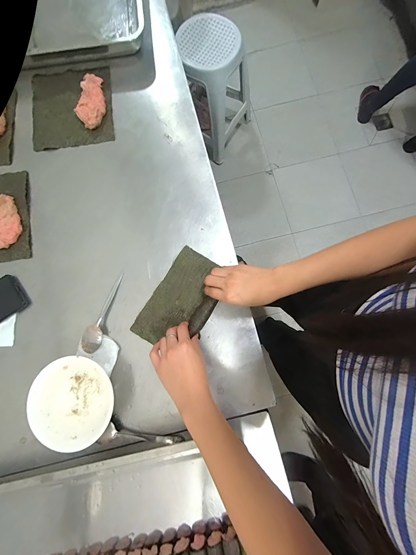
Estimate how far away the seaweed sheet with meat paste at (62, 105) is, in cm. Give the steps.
Endpoints: (72, 70), (72, 147)
True size ≈ 17.1 cm
Apparent size = 147 − 70 = 77 px
Focal length ≈ 240 px
Depth = focal length × true size / apparent size = 240 × 17.1 / 77 = 53.3 cm
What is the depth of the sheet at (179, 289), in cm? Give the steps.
Endpoints: (209, 259), (152, 345)
True size ≈ 19.3 cm
Apparent size = √((209 − 152)² + (345 − 259)²) = 103 px
Depth = focal length × true size / apparent size = 240 × 19.3 / 103 = 45.0 cm
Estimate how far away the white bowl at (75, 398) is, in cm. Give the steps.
Endpoints: (71, 355), (71, 452)
True size ≈ 17.0 cm
Apparent size = 452 − 355 = 97 px
Depth = focal length × true size / apparent size = 240 × 17.0 / 97 = 42.1 cm
